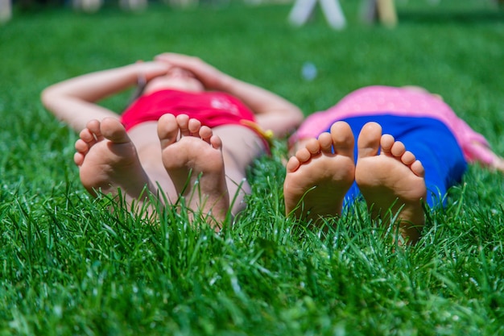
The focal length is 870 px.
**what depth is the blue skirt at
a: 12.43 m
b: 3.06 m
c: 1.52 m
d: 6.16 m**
c

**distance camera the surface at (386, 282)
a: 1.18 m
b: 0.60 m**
a

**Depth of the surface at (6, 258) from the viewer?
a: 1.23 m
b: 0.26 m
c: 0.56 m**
a

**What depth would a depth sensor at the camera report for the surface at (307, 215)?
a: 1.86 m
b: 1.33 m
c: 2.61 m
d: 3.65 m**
b

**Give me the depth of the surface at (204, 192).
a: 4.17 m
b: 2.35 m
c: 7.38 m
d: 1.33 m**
d

